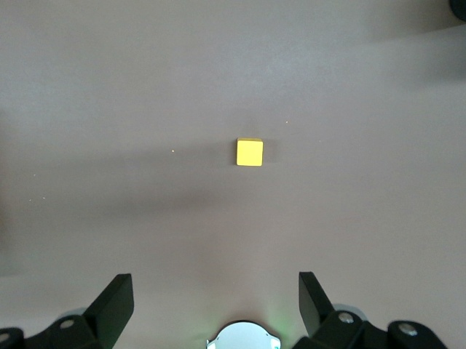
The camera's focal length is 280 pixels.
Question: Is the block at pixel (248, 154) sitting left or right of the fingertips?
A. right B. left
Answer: A

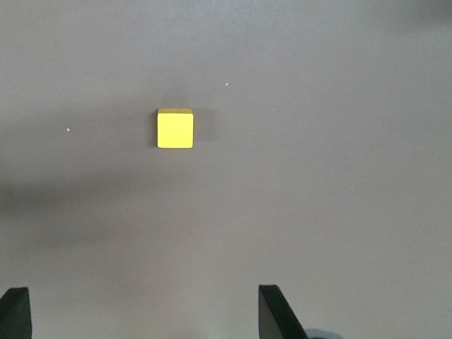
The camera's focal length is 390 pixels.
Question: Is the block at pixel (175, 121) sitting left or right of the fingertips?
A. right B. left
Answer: A

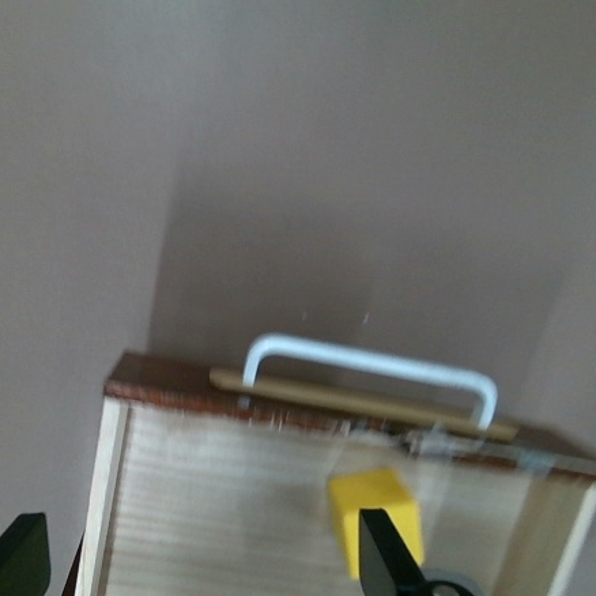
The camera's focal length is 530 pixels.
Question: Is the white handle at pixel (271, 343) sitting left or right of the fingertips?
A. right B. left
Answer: A

